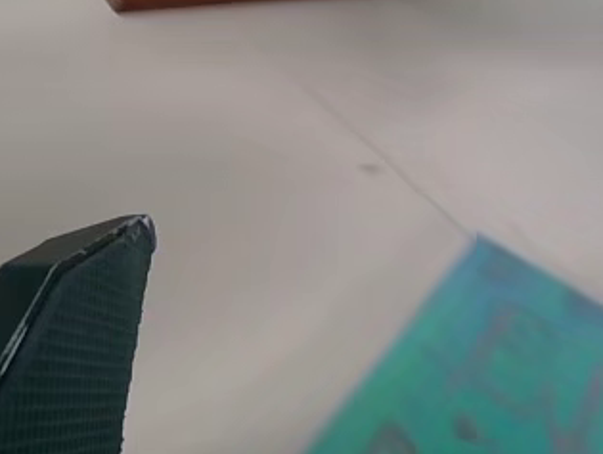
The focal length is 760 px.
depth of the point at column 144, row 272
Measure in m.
0.104 metres
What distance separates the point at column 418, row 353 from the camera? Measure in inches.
10.5 inches
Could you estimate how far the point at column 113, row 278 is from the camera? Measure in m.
0.092 metres
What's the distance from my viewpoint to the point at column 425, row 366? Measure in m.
0.262 metres
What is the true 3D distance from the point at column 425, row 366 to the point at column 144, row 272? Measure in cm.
17.5 centimetres
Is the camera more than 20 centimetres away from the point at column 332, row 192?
yes
